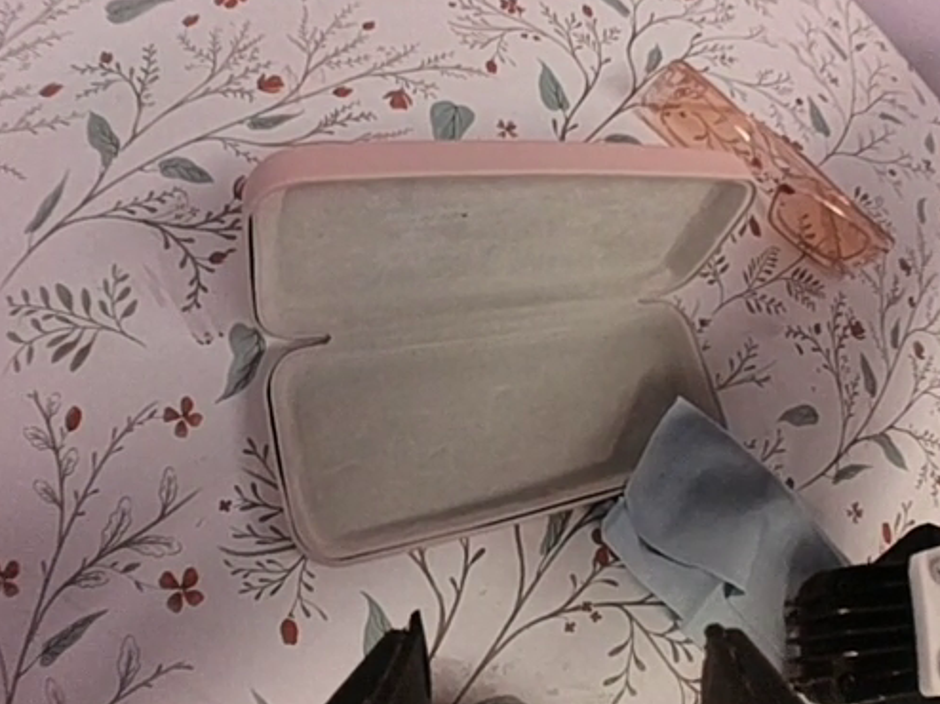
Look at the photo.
Query: How far ahead of your fingertips is the open pink oblong case @ (457, 164), counting only the way the gripper faces? Tell me briefly.
Result: Still 3.9 inches.
Query: The open pink oblong case @ (457, 164): how far above or below the gripper axis, as the wrist camera sees it? Tell me briefly.
Result: 2.2 inches up.
Query: how much to nudge the hand left or right for the open pink oblong case @ (457, 164)
Tell me briefly.
Result: About 1.1 inches left, I think.
